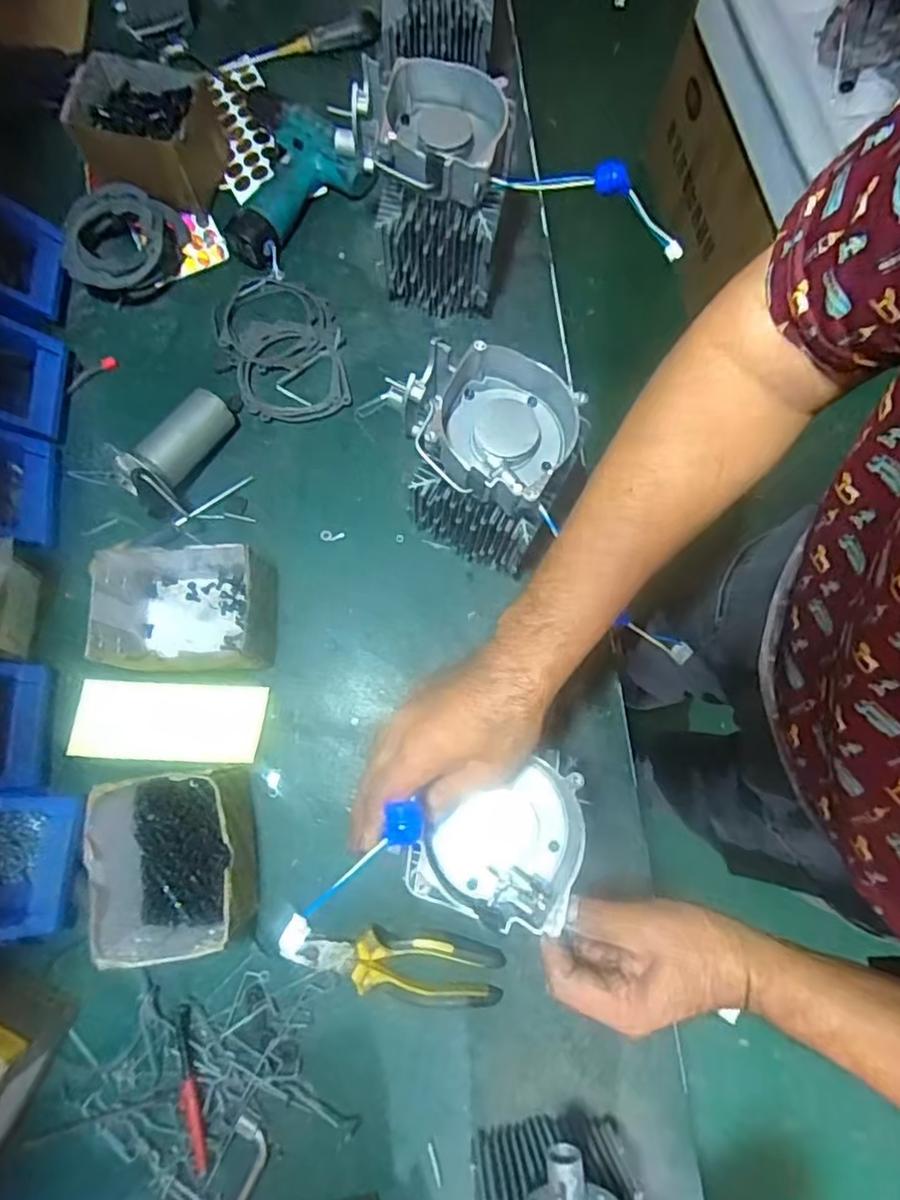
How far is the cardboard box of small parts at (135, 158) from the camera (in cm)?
70.7
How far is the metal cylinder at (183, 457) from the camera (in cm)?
63.6
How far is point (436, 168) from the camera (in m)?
0.586
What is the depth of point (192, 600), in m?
0.554
